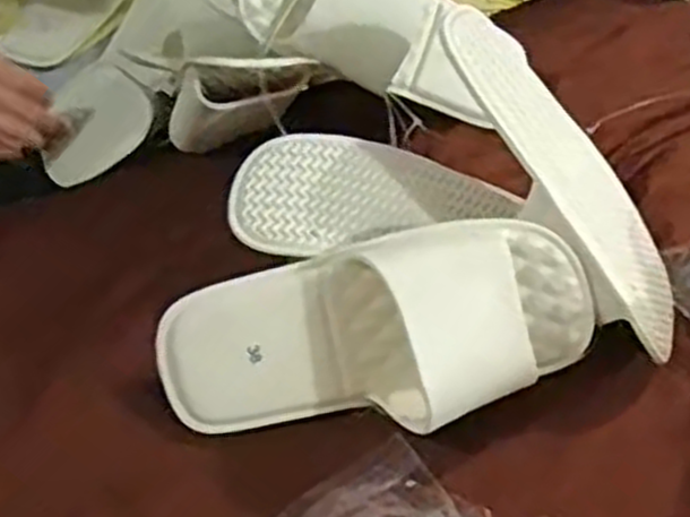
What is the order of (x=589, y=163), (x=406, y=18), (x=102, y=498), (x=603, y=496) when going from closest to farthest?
(x=102, y=498)
(x=603, y=496)
(x=589, y=163)
(x=406, y=18)

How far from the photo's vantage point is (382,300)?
1.688ft

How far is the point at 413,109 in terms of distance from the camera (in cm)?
64.4

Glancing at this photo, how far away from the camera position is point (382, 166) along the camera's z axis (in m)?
0.564

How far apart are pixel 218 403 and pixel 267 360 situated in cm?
3.6

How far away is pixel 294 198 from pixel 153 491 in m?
0.187

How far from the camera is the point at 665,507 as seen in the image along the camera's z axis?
0.519 meters

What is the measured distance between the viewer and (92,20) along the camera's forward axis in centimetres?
88.4

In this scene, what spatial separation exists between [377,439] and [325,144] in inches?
7.46

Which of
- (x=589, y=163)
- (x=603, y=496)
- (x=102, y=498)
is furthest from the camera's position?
(x=589, y=163)

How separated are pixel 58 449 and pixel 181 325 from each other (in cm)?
9.3

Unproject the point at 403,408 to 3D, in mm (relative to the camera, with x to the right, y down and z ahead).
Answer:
(33, 86, 514)

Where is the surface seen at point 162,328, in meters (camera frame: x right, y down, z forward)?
(-0.104, 0.039, 0.498)

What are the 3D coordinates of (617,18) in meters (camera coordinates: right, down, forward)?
(0.252, -0.223, 0.813)

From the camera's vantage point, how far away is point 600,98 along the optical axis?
0.721m

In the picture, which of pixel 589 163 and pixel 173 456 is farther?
pixel 589 163

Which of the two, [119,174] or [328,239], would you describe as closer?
[328,239]

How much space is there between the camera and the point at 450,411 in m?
0.502

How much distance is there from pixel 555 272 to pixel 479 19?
0.170m

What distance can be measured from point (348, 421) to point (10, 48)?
0.555m

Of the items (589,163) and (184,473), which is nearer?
(184,473)

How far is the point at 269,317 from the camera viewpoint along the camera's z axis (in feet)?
1.650

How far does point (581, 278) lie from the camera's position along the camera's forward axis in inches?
20.83
